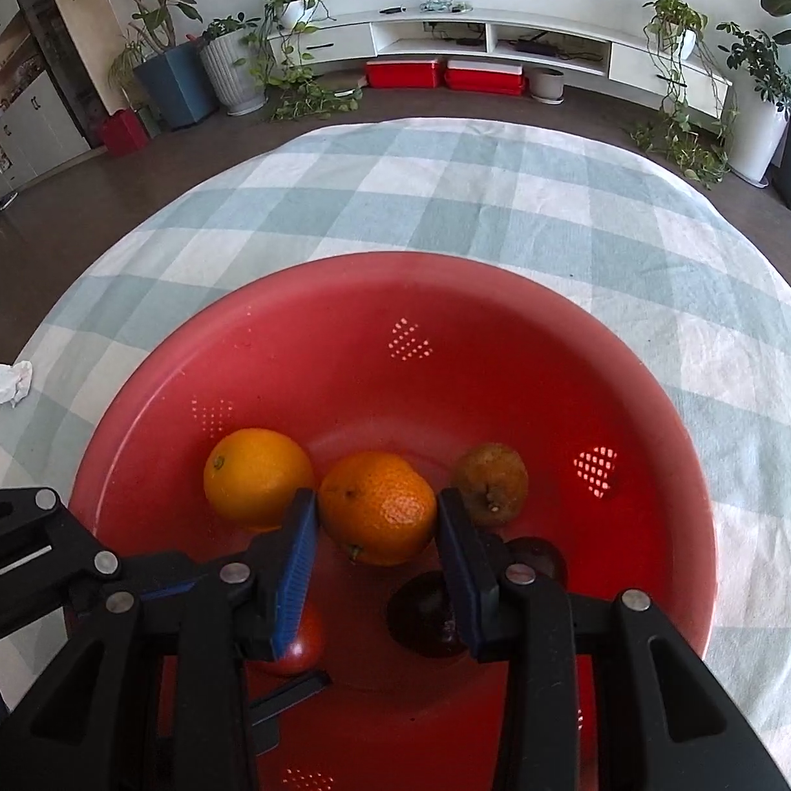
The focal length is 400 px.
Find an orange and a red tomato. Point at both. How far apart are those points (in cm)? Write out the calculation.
Orange: at (379, 509), depth ≈ 10.5 cm
Red tomato: at (303, 658), depth ≈ 10.4 cm
Difference in the image plane ≈ 5.6 cm
Depth difference = 10.5 − 10.4 = 0.1 cm
Total distance = √(difference in the image plane² + depth difference²) = √(5.6² + 0.1²) = 5.6 cm
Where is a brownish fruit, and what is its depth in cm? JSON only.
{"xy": [490, 477], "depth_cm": 12.4}
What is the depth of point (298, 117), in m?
1.469
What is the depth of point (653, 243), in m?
0.196
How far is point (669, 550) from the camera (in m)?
0.078
